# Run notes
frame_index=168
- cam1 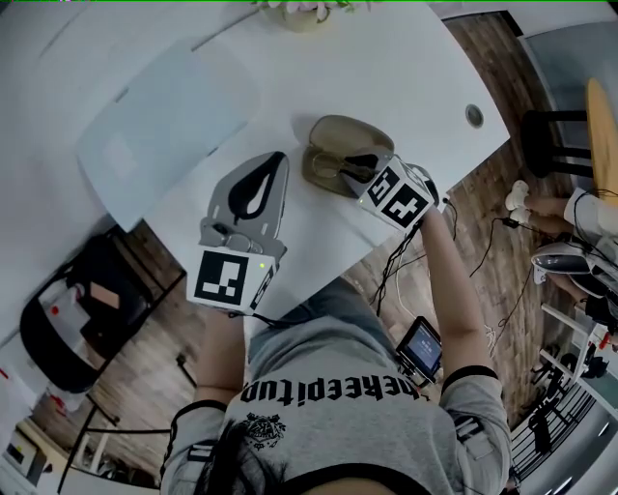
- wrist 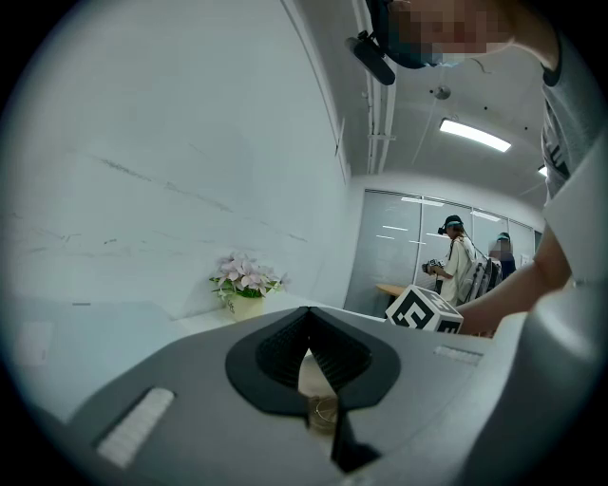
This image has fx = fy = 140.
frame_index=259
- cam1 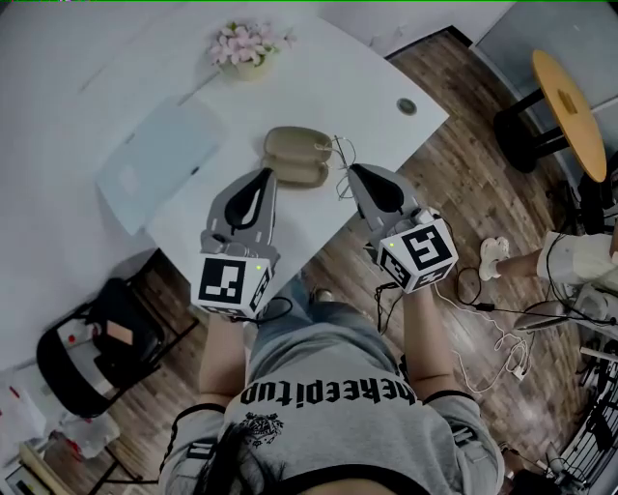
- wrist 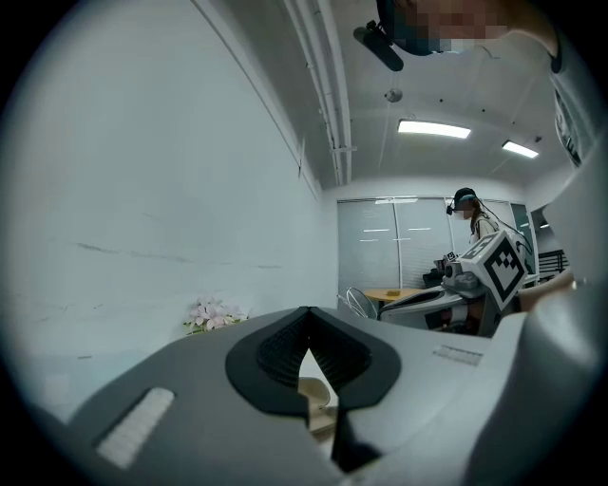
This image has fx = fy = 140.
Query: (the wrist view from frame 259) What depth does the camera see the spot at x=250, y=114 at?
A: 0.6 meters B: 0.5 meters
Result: A: 0.6 meters
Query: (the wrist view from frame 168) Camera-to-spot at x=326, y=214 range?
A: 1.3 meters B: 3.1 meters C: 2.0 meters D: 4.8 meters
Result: A: 1.3 meters
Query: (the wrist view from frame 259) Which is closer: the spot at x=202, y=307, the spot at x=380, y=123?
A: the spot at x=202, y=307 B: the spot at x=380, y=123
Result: A: the spot at x=202, y=307
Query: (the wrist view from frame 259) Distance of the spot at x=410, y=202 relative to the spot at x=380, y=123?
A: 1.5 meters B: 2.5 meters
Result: A: 1.5 meters
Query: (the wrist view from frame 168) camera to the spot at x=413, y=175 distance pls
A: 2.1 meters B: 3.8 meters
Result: A: 2.1 meters
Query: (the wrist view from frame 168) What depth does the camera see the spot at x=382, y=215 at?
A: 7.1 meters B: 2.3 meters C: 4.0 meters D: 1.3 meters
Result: B: 2.3 meters
